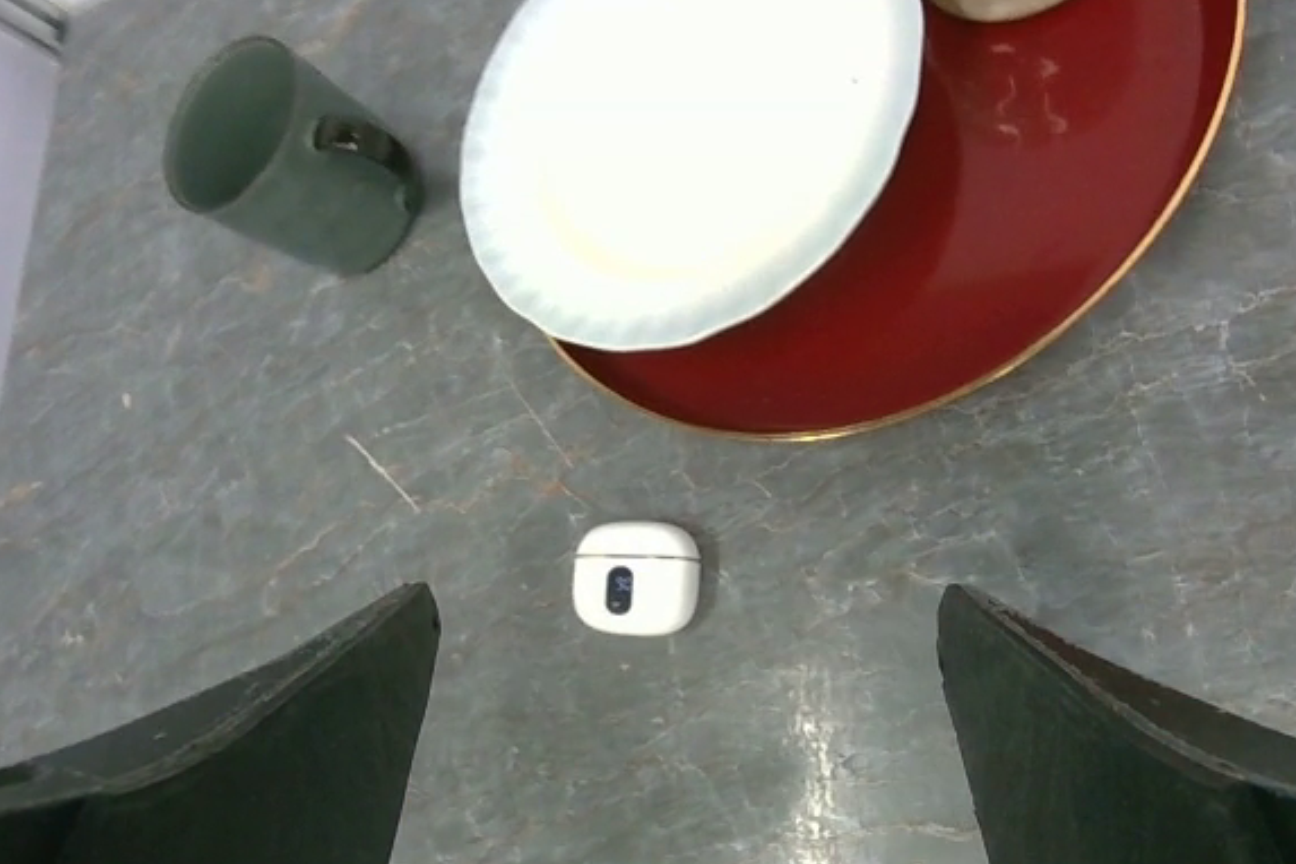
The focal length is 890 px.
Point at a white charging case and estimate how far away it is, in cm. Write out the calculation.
Pixel: (638, 571)
Endpoints: (573, 579), (700, 579)
Span in the image = 700 − 573 = 127 px
Actual span ≈ 5.2 cm
Distance = focal length × actual span / span in the image = 890 × 5.2 / 127 = 36.4 cm
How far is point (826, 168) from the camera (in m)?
0.325
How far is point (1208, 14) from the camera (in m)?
0.303
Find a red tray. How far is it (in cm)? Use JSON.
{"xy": [1066, 121], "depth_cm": 32.5}
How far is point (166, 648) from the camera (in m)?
0.492
